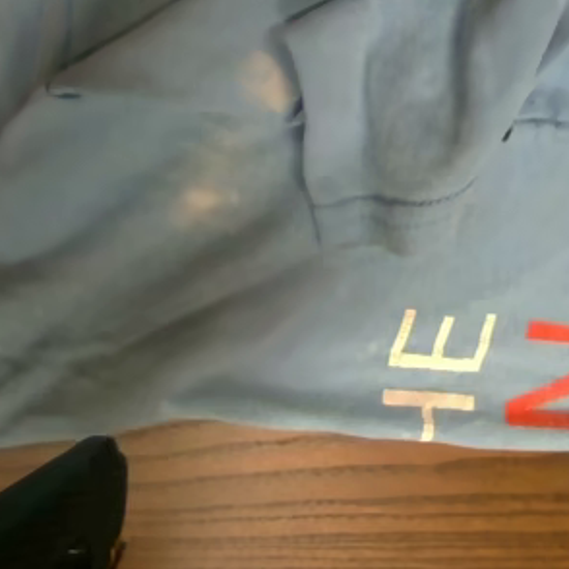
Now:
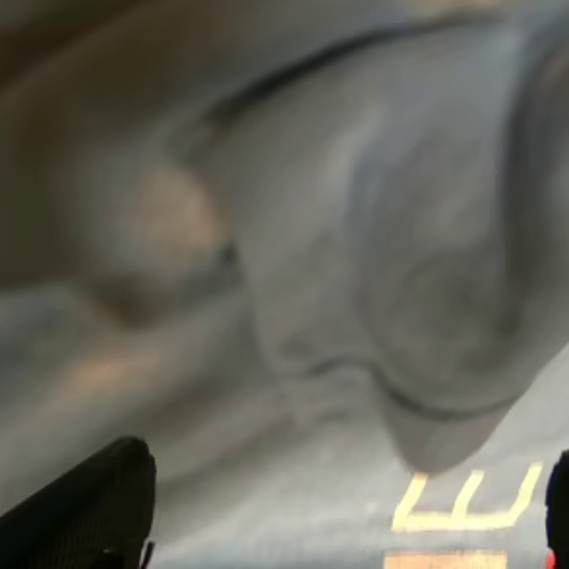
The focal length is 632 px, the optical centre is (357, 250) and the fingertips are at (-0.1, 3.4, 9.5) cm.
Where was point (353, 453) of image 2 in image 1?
[362, 287]
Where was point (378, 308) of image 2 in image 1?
[379, 144]
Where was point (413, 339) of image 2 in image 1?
[400, 157]
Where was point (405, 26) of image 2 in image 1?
out of view
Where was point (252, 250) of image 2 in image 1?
[311, 103]
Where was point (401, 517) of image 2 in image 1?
[395, 355]
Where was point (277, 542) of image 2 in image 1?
[305, 368]
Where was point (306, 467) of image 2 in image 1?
[329, 296]
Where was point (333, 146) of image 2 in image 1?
[357, 40]
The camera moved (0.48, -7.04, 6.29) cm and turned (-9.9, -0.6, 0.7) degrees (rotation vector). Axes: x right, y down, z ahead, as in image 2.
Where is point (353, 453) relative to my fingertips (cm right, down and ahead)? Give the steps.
Same point in image 1: (362, 287)
Lens distortion: small
With the camera's turn undone = (362, 287) rotated by (9.9, 0.6, -0.7) degrees = (368, 177)
Disparity in y = 177 - 453 = -276 px
Pixels from centre = 177 - 250 = -73 px
Depth = (focal length · move down - pixels from centre · move ahead) / disparity = (632 · (-7.04) - (-73) · 6.29) / (-276) = (-4449.28 - (-459.17)) / (-276) = -3990.11 / (-276) = 14.5 cm
Right of the camera = (x - centre x) · depth / focal length = (353 - 357) · 14.5 / 632 = -0.1 cm
Down from the camera = (y - centre y) · depth / focal length = (453 - 250) · 14.5 / 632 = 4.7 cm
From the fingertips = (right, down, depth) - fingertips = (-0.1, 4.7, 14.5) - (-0.1, 3.4, 9.5) = (0.0, 1.3, 5.0) cm
Would the fingertips close on that exact spot? no
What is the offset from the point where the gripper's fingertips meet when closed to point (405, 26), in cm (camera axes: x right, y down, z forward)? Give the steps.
Same point in image 1: out of view, so can't triangulate
Depth ≈ 9.5 cm
Right of the camera = (x - centre x) · depth / focal length = (405 - 357) · 9.5 / 632 = 0.7 cm
Down from the camera = (y - centre y) · depth / focal length = (26 - 250) · 9.5 / 632 = -3.4 cm
From the fingertips = (right, down, depth) - fingertips = (0.7, -3.4, 9.5) - (-0.1, 3.4, 9.5) = (0.8, -6.8, 0.0) cm
Would the fingertips close on that exact spot? no
